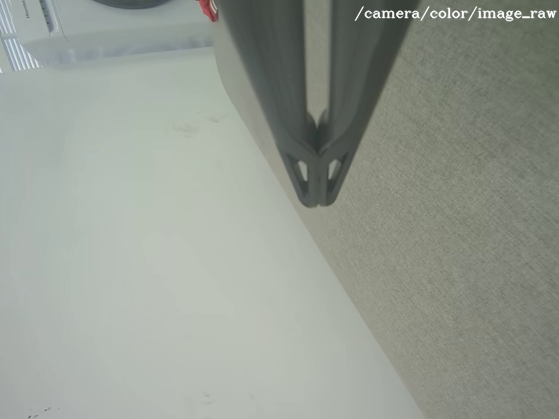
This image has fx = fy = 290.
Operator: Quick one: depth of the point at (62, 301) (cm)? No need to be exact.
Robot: About 61 cm
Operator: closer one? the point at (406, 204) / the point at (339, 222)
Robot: The point at (406, 204)
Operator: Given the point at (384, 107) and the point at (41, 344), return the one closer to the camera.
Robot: The point at (384, 107)
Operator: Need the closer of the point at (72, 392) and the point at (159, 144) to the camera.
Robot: The point at (72, 392)
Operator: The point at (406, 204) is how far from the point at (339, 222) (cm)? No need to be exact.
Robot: About 13 cm
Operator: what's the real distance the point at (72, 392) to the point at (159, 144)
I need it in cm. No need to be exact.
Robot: About 64 cm
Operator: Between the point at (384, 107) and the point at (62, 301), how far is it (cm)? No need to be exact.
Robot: About 71 cm
